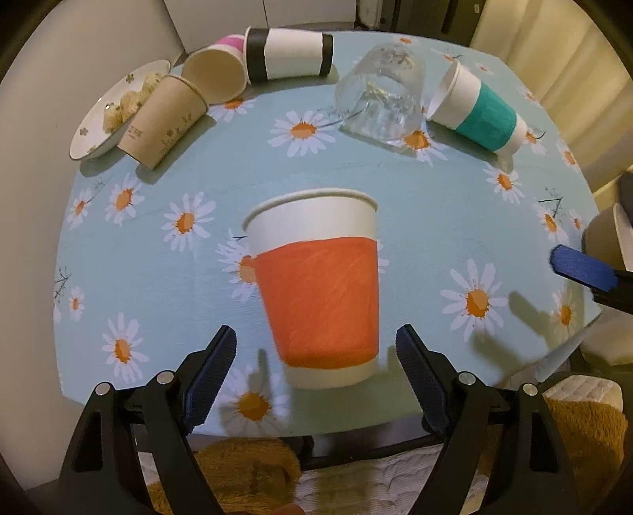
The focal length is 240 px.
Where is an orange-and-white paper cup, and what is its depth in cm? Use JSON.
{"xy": [316, 288], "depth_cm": 10.5}
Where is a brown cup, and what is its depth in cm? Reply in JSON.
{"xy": [163, 119], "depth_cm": 16.3}
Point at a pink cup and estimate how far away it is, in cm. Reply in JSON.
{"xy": [215, 75], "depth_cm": 17.9}
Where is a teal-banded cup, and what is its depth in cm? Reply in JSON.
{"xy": [481, 115], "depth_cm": 14.7}
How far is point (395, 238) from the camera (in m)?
0.174
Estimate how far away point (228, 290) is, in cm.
16.9
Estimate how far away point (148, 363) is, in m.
0.156
